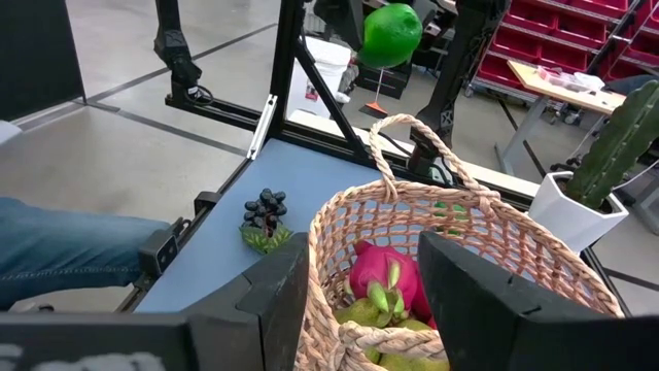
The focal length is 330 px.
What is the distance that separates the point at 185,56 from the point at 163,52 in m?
0.046

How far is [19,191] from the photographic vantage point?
150.2 cm

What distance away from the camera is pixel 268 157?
0.726 metres

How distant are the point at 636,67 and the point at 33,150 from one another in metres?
5.143

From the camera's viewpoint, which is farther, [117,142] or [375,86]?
[375,86]

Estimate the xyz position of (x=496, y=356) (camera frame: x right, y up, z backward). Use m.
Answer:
(0.032, -0.033, -0.064)

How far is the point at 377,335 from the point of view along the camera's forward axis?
0.730 ft

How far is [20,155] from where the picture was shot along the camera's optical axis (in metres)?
1.678

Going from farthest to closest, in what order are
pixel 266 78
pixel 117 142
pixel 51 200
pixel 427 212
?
pixel 266 78 → pixel 117 142 → pixel 51 200 → pixel 427 212

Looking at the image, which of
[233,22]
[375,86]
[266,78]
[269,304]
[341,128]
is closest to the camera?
[269,304]

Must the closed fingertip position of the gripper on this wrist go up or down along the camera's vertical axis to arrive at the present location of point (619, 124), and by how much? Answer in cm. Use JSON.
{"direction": "up", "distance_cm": 12.2}

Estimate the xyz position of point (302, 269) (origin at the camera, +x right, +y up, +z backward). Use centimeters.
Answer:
(-0.8, -2.2, -8.8)

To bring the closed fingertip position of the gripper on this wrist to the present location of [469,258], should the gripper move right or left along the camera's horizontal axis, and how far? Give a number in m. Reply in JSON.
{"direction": "right", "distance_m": 0.024}

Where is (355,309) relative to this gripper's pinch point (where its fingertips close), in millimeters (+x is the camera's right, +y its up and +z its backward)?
(17, -115, -255)

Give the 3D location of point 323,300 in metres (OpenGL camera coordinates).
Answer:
(-0.005, -0.087, -0.255)

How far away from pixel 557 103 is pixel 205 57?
368.8 centimetres

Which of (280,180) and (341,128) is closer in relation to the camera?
(280,180)

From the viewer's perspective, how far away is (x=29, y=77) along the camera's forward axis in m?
1.809

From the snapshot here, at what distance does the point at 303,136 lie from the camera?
2.627 ft

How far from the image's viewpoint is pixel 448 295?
84 millimetres

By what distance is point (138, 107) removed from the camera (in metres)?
2.267

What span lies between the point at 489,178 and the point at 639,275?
197.5 cm

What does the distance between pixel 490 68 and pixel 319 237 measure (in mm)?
3964

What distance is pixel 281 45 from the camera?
0.668m

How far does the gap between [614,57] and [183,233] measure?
4.573m

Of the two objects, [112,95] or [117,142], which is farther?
[112,95]

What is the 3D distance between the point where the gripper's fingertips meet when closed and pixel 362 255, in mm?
320
